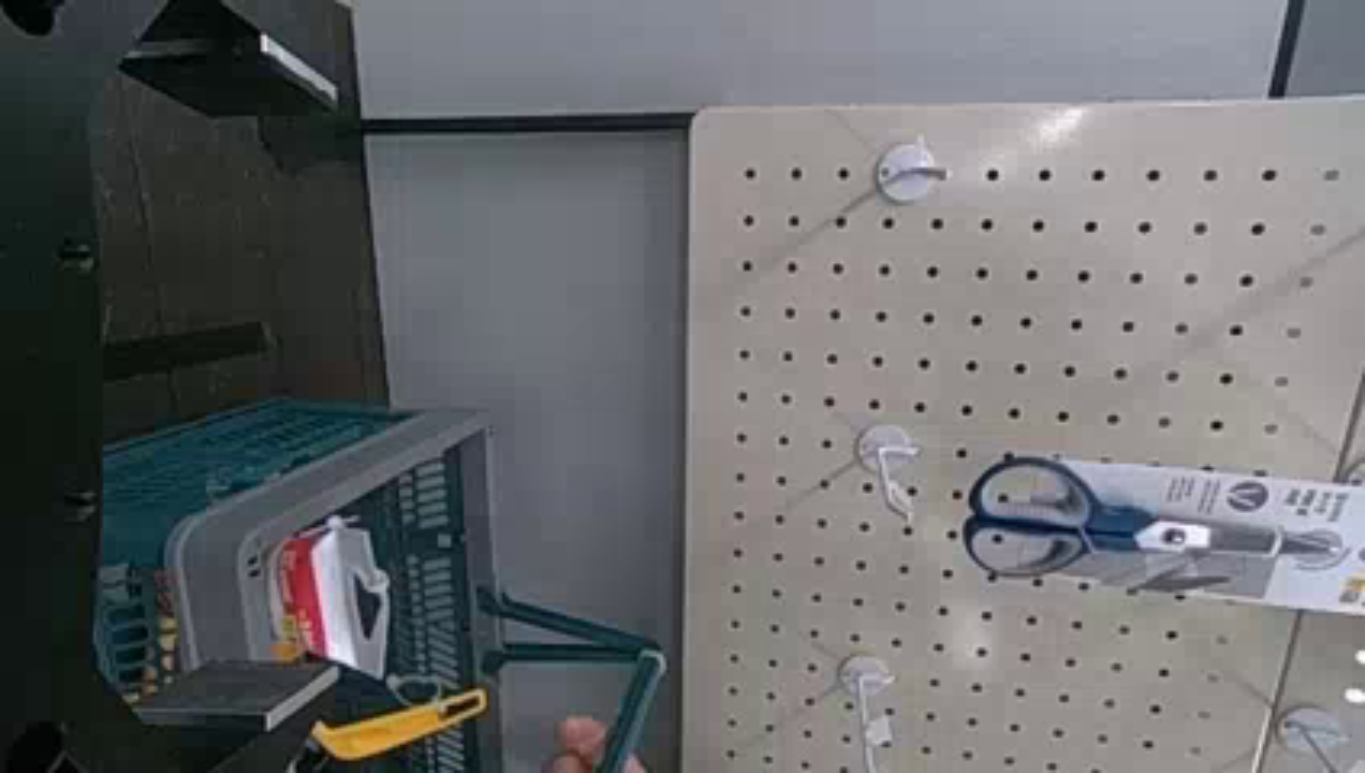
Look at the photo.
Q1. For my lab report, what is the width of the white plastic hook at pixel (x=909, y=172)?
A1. 0.031 m

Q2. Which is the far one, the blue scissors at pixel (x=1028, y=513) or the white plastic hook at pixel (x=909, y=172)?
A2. the white plastic hook

